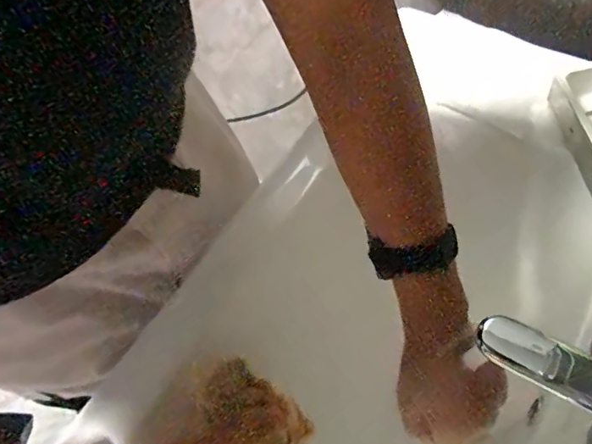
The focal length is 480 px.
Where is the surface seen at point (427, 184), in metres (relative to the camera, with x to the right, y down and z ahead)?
(0.101, -0.029, 0.364)

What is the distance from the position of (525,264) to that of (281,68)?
0.72 m

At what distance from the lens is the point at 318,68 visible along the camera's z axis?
35.4 cm

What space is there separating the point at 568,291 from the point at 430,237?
0.840ft

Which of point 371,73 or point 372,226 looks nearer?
point 371,73

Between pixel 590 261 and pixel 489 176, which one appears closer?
pixel 590 261

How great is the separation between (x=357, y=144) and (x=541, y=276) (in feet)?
1.03

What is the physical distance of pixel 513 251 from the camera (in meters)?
0.55

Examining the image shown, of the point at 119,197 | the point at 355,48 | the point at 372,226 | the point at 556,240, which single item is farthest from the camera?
the point at 556,240

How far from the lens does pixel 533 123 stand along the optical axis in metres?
0.52

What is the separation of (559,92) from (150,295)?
50.1 cm

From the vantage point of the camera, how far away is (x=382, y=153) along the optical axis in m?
0.37

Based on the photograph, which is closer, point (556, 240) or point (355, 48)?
point (355, 48)

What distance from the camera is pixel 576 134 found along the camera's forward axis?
47.1 cm

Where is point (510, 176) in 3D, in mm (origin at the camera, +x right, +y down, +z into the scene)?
(252, -54, 540)

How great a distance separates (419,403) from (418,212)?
177 millimetres

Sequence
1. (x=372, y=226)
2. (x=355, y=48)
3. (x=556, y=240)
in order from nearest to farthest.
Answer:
(x=355, y=48) < (x=372, y=226) < (x=556, y=240)

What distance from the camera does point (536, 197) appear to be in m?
0.52

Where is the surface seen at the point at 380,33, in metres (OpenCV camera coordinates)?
(0.058, -0.127, 0.328)

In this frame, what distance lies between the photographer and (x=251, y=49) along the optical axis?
1.08 m

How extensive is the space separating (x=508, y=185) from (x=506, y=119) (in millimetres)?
77

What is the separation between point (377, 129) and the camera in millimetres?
361

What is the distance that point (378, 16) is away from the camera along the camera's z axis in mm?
323
